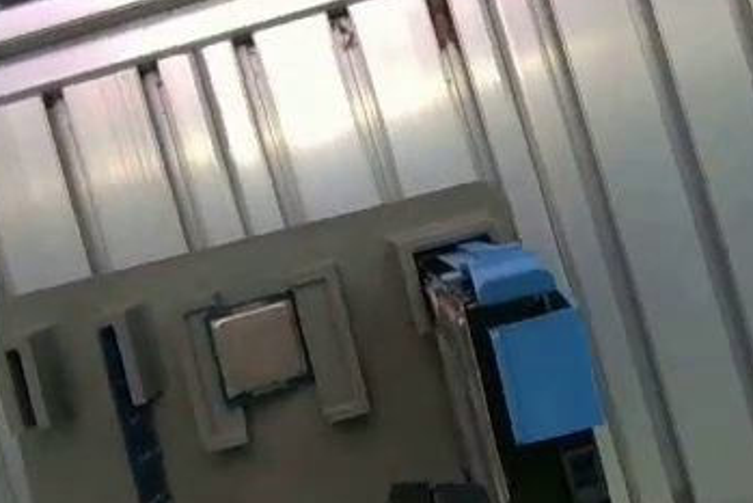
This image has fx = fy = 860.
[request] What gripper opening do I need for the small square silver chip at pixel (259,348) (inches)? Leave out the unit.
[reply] 1.3
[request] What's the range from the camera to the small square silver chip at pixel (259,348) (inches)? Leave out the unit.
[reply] 12.8
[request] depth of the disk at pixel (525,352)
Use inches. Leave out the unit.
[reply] 7.3
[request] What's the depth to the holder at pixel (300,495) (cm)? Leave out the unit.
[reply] 33.2
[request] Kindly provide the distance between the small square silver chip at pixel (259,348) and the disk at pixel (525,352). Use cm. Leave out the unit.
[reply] 16.0
